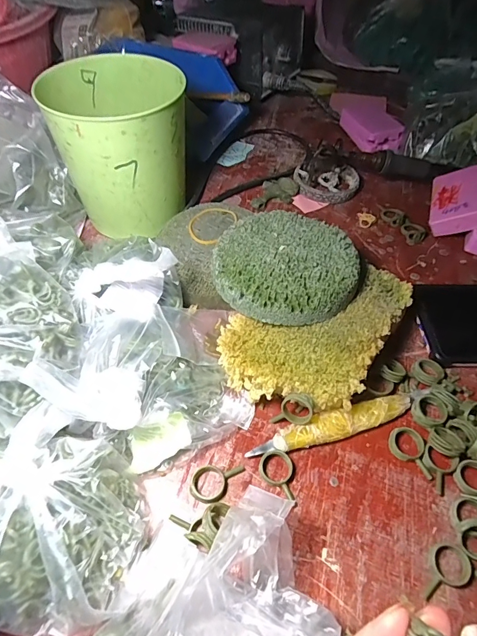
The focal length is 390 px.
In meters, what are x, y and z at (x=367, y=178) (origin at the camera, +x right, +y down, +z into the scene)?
(0.145, -0.157, 0.442)

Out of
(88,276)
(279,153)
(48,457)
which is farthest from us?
(279,153)

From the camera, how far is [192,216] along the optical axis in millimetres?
342

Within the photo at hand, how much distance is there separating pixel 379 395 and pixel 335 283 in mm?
85

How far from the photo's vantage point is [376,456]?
253 millimetres

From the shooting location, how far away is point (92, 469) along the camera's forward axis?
8.12 inches

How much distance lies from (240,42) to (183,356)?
1.416 ft

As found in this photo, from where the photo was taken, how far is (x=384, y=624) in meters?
0.148

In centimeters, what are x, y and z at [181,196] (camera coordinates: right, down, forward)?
(-5.5, -11.7, 37.8)

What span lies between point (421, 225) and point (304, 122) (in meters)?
0.234

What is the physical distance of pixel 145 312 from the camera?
282 mm

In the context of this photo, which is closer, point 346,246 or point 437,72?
point 346,246

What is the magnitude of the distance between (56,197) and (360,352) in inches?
11.44

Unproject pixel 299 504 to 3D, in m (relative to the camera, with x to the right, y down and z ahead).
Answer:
(0.037, 0.112, 0.235)

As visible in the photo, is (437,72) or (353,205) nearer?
(353,205)

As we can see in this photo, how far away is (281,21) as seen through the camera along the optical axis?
54.6cm

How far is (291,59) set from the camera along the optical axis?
1.766 feet

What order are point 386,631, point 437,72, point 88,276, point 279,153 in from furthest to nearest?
1. point 437,72
2. point 279,153
3. point 88,276
4. point 386,631

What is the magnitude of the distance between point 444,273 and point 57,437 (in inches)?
13.21

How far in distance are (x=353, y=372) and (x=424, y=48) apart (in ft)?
1.879

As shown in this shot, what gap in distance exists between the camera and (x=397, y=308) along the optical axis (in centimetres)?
28.3

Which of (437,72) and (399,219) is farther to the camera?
(437,72)

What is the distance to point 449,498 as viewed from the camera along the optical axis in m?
0.238
